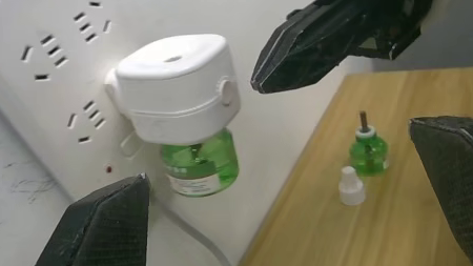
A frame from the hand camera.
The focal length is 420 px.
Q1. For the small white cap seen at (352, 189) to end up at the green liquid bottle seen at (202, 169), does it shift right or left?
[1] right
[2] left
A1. [2]

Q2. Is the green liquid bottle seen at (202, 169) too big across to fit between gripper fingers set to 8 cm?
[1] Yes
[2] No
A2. [2]

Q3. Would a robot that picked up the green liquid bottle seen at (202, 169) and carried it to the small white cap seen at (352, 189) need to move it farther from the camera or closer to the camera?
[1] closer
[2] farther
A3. [2]

